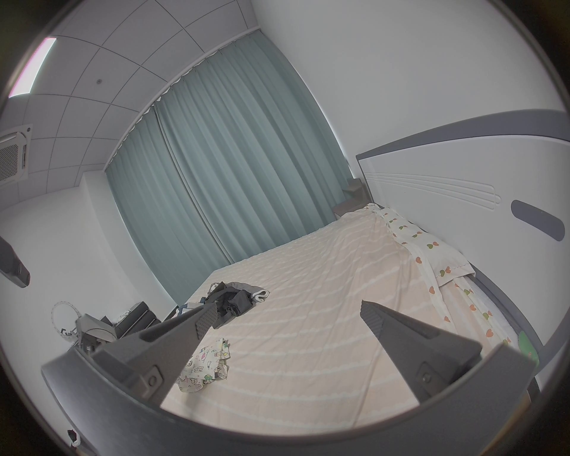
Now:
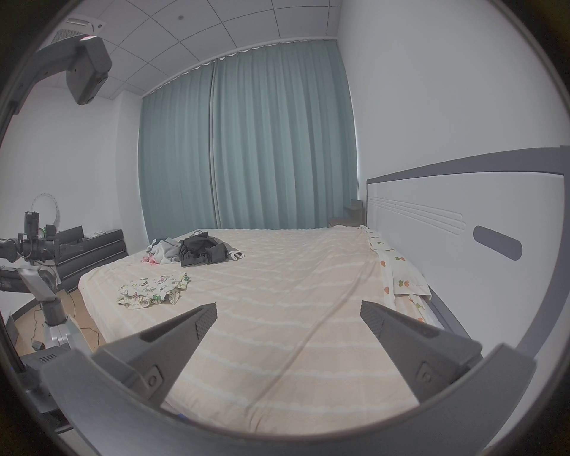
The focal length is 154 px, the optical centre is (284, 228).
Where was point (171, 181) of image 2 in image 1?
[167, 237]
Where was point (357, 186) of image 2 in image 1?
[347, 165]
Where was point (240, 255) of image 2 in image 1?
[264, 294]
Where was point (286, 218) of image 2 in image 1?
[291, 225]
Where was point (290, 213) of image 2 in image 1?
[293, 219]
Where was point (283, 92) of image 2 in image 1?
[232, 104]
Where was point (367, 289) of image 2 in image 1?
[412, 297]
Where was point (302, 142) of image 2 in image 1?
[274, 145]
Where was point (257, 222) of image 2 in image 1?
[265, 241]
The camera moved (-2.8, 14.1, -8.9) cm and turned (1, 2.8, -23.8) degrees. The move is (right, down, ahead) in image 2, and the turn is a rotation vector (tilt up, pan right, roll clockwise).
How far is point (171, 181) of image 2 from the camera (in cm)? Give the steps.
Match in image 1: (167, 237)
Lens distortion: too large to triangulate
Depth ≈ 190.6 cm
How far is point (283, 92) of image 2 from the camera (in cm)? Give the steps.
Match in image 1: (232, 104)
Lens distortion: too large to triangulate
Depth ≈ 145.8 cm
